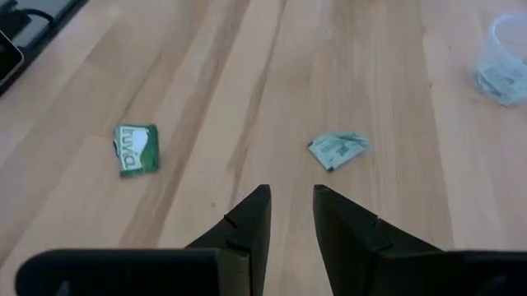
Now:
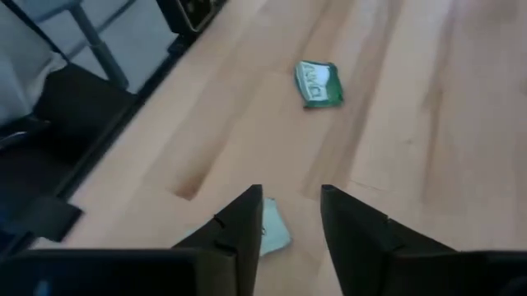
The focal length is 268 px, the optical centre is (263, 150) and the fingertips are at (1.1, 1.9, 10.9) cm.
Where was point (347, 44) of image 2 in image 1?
[172, 103]
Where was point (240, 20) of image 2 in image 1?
[63, 68]
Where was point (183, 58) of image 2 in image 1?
out of view
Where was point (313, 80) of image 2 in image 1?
[128, 147]
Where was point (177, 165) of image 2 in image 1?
out of view
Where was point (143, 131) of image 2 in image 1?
out of view
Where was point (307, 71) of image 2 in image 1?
[124, 137]
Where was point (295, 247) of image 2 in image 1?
out of view
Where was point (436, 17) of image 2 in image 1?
[253, 74]
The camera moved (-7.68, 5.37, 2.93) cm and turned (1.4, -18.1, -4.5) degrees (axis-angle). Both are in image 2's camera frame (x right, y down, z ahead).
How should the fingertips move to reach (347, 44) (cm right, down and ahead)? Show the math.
Match in image 1: (172, 103)
Lens distortion: small
Without the rotation = (172, 103) rotated by (-1.4, 18.1, 4.5) degrees = (263, 109)
Disparity in x = 263 − 347 = -84 px
Pixels from centre = 263 − 263 = 0 px
Depth = (focal length × move right − pixels from centre × move ahead) ÷ disparity = (268 × (-7.68) − 0 × 2.93) ÷ (-84) = (-2058.24 − 0) ÷ (-84) = -2058.24 ÷ (-84) = 24.5 cm
Right of the camera ≈ 7.8 cm
Down from the camera ≈ -9.8 cm
Offset = (right, down, depth) − fingertips = (7.8, -9.8, 24.5) − (1.1, 1.9, 10.9) = (6.7, -11.7, 13.6) cm
If I closed now, would that point be between the fingertips? no
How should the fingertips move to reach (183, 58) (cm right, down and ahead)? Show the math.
Match in image 1: out of view, so can't triangulate
Depth by eye ≈ 26.4 cm
Right of the camera = (x − centre x) × depth ÷ focal length = (183 − 263) × 26.4 ÷ 268 = -7.9 cm
Down from the camera = (y − centre y) × depth ÷ focal length = (58 − 150) × 26.4 ÷ 268 = -9.1 cm
Offset = (right, down, depth) − fingertips = (-7.9, -9.1, 26.4) − (1.1, 1.9, 10.9) = (-9.0, -11.0, 15.5) cm
If I closed now, would that point be between the fingertips? no
